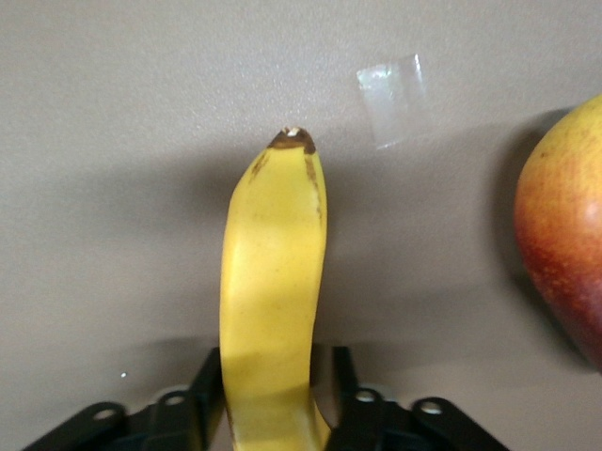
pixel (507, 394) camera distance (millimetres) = 175
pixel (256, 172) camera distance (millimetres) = 121
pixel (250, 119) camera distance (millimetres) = 140
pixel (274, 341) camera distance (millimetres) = 128
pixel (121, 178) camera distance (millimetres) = 143
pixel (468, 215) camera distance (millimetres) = 152
